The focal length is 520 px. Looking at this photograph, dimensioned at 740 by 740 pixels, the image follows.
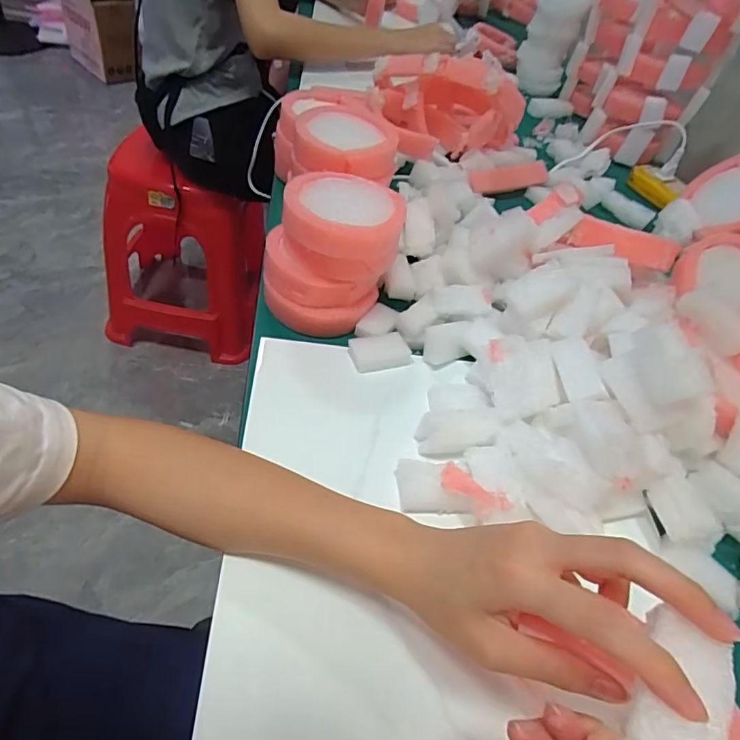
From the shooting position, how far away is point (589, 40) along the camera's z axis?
859 millimetres

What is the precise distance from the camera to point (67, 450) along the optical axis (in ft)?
0.93

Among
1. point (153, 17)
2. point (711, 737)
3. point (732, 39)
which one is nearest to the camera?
point (711, 737)

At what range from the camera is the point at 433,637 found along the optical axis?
0.31 meters

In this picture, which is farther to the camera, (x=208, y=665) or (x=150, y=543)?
(x=150, y=543)

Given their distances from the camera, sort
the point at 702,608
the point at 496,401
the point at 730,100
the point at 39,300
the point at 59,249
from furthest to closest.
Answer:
the point at 59,249
the point at 39,300
the point at 730,100
the point at 496,401
the point at 702,608

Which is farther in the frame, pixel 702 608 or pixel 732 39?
pixel 732 39

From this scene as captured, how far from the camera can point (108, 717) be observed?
41.6cm

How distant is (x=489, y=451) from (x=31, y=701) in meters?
0.41

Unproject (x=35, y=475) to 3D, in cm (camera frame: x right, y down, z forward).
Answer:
(-18.1, 5.7, 27.2)

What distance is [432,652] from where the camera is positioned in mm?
302

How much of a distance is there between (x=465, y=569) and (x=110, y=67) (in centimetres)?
270.7

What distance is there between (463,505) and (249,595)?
0.14m

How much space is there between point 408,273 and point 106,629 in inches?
17.25

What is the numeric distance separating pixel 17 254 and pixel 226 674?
159.7cm

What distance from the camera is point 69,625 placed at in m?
0.46

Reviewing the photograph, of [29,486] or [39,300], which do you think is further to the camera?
[39,300]

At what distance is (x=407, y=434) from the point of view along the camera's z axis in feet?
1.31

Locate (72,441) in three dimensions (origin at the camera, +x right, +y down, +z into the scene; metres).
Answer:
(-0.171, 0.041, 0.289)

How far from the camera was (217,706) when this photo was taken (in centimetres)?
28.2

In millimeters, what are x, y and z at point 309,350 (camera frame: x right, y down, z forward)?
(-51, -17, 435)

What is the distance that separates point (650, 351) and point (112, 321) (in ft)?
4.10

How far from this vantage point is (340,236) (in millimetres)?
384
